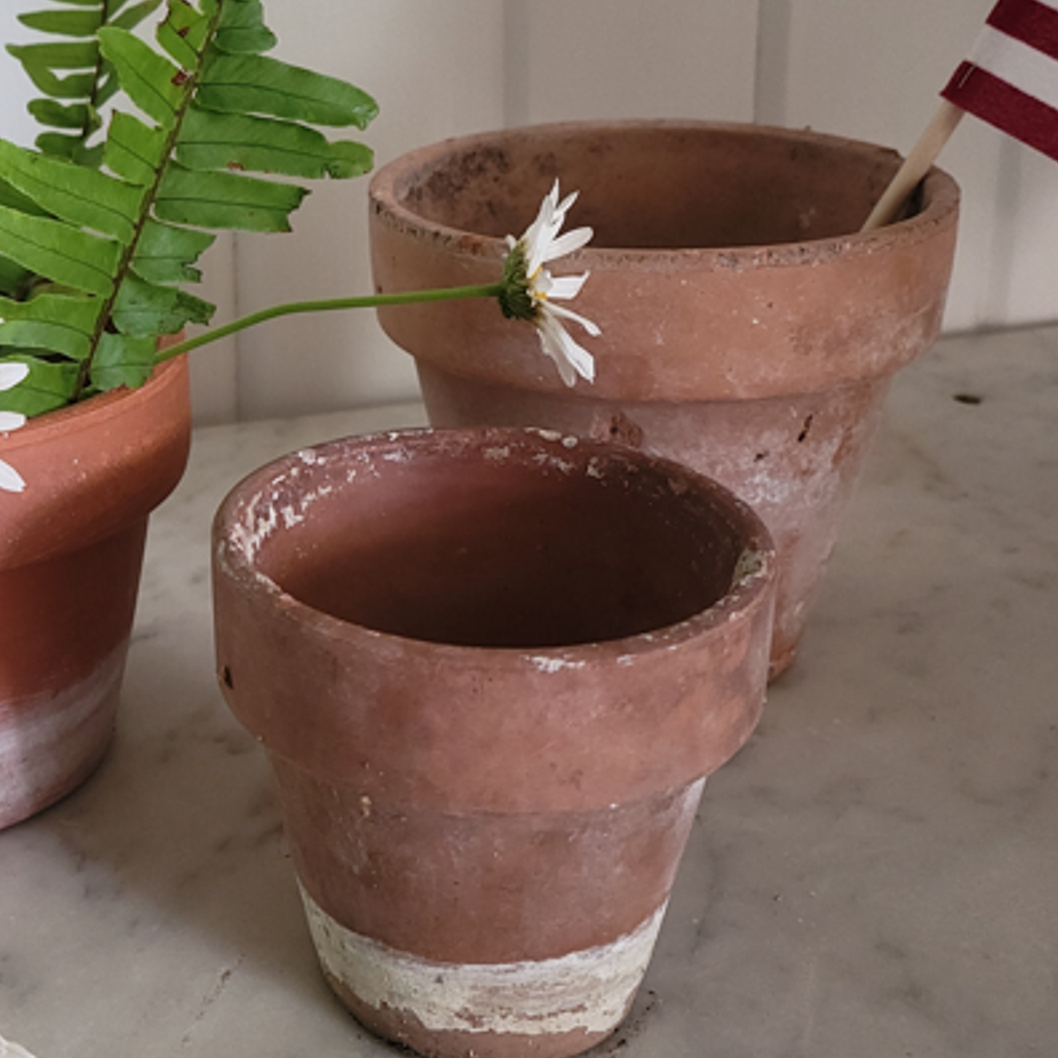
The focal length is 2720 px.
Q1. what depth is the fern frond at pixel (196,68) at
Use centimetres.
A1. 52

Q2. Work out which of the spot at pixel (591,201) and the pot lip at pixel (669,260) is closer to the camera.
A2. pot lip at pixel (669,260)

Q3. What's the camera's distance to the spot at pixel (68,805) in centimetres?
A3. 59

